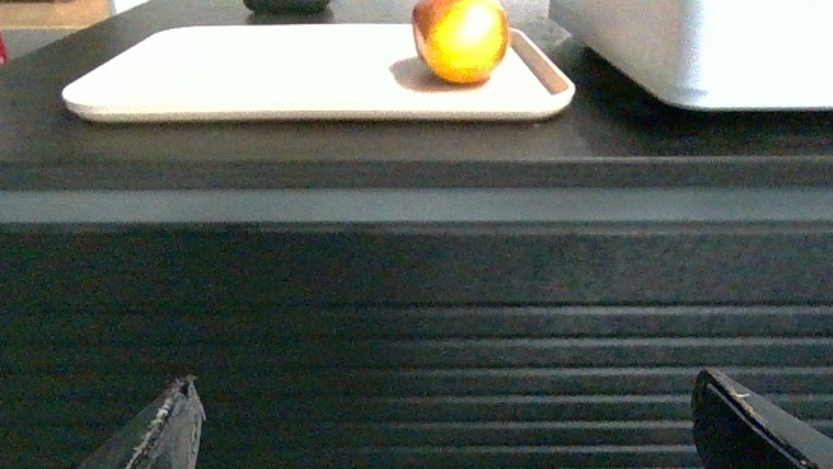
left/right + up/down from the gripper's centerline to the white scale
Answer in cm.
right by 14.7 centimeters and up by 2.0 centimeters
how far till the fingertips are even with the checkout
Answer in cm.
20.3 centimeters
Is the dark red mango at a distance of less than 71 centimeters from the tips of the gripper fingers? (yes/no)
yes
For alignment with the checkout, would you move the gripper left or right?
left
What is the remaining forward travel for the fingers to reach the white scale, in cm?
23.8 centimeters
